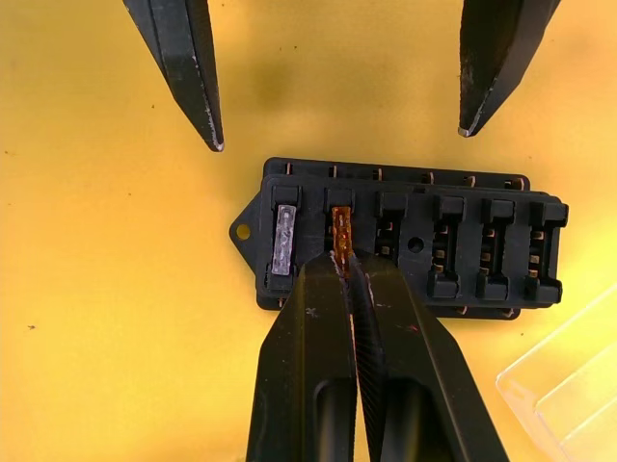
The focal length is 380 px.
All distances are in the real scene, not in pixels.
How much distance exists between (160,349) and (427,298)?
0.298 ft

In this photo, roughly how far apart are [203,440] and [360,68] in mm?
140

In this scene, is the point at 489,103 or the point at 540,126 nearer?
the point at 489,103

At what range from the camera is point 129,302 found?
0.13 m

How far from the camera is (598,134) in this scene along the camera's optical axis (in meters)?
0.14

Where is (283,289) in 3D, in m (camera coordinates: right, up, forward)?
(-0.007, -0.018, 0.113)

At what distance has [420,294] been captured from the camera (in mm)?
120

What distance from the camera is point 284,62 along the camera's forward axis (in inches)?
5.14

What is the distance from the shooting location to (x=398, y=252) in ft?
0.39

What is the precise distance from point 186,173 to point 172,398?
0.08 m

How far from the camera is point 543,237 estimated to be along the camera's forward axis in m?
0.12

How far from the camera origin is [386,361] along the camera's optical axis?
0.06 metres

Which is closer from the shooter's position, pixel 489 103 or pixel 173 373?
pixel 489 103

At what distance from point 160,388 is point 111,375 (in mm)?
18

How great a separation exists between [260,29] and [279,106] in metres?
0.03

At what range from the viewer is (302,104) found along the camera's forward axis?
0.13 meters

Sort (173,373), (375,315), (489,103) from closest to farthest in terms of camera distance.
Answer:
(375,315)
(489,103)
(173,373)

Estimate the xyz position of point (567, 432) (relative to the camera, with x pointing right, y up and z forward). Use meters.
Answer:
(0.095, -0.075, 0.138)

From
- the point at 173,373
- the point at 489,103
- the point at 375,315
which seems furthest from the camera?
the point at 173,373

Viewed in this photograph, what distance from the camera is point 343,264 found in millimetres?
95

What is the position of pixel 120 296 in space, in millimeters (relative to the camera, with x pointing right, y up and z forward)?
(-65, -23, 129)

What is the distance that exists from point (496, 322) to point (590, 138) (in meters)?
0.08
